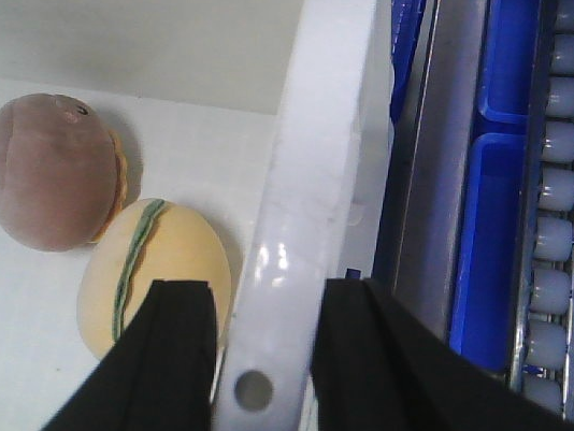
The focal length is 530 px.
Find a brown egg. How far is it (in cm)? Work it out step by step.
Location: (52, 162)
Edge pixels: (52, 96), (52, 249)
Span in pixels = 249 - 96 = 153 px
Actual span ≈ 8.9 cm
Depth = focal length * actual span / span in pixels = 530 * 8.9 / 153 = 30.8 cm
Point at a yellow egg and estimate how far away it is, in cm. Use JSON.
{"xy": [183, 248], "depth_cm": 26.7}
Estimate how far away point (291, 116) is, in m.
0.10
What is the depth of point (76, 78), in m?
0.36
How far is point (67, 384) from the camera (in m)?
0.32
